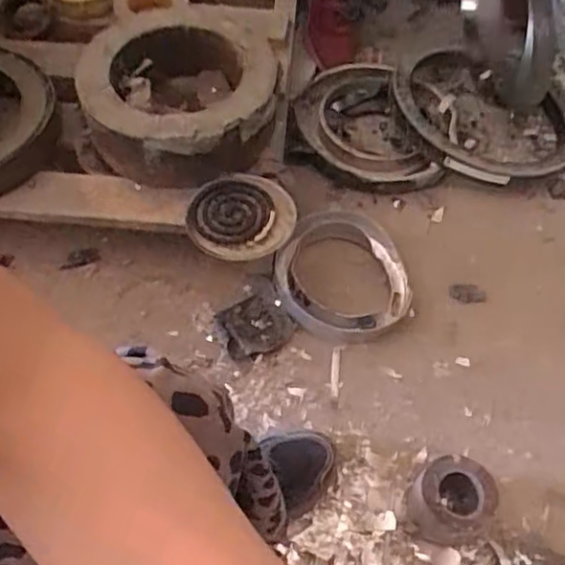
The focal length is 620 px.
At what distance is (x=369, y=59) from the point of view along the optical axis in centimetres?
109.2

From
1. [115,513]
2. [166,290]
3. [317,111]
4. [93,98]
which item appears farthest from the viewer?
[317,111]

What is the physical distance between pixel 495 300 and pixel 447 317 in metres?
0.080

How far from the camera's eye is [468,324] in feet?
2.986

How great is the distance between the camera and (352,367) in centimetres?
86.0

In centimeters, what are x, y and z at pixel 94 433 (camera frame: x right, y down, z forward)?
(-7.9, 6.3, 26.0)

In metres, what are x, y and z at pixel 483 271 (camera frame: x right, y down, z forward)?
(0.303, -0.017, 0.947)

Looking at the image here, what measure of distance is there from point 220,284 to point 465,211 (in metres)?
0.414

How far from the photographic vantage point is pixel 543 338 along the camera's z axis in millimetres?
921

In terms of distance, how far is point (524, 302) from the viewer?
3.089 ft

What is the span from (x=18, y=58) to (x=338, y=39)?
561 mm

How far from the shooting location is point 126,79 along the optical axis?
0.838 meters

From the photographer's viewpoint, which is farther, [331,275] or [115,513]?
[331,275]

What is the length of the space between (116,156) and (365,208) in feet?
1.345

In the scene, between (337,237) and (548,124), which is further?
(548,124)

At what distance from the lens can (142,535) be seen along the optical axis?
0.240 metres

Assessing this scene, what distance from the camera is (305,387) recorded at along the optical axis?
850 millimetres

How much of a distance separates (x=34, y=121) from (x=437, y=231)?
634mm

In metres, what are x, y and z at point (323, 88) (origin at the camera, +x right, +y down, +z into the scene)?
(0.073, -0.347, 1.117)

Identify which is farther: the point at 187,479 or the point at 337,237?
the point at 337,237

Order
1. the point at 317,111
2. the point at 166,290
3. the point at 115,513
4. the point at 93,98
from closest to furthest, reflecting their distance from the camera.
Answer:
the point at 115,513 < the point at 93,98 < the point at 166,290 < the point at 317,111

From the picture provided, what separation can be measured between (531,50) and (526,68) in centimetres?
5.0

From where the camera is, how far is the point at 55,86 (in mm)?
894
